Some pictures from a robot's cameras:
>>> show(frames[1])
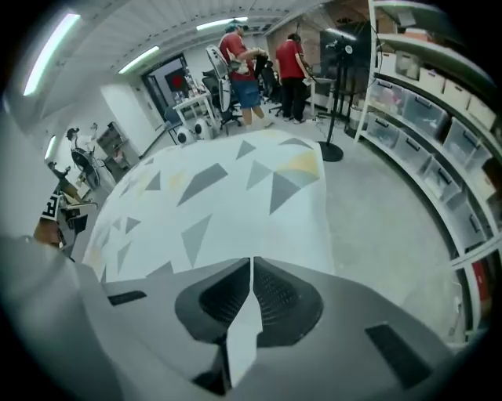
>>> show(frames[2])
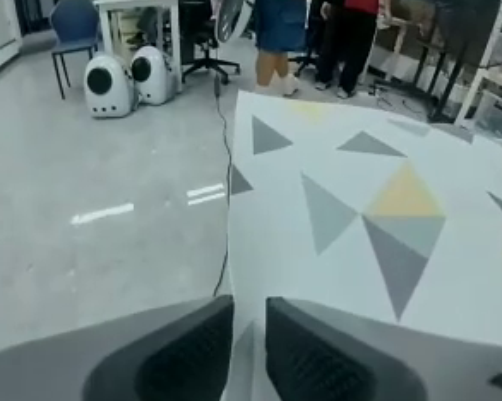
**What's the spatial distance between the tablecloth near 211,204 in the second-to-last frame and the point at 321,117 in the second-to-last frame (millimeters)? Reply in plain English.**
distance from the tablecloth near 211,204 in the second-to-last frame to the point at 321,117 in the second-to-last frame is roughly 2700 millimeters

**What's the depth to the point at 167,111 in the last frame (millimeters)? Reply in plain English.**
The point at 167,111 in the last frame sits 1707 millimeters from the camera.

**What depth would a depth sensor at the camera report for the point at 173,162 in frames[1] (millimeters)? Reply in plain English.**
Relative to the camera, the point at 173,162 in frames[1] sits at a depth of 307 millimeters.

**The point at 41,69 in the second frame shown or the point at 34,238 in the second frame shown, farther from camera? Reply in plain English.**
Depth comparison of the point at 41,69 in the second frame shown and the point at 34,238 in the second frame shown: the farther is the point at 41,69 in the second frame shown.

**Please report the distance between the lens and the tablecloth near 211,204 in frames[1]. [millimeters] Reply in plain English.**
Along the camera's viewing axis, the tablecloth near 211,204 in frames[1] is 198 millimeters out.

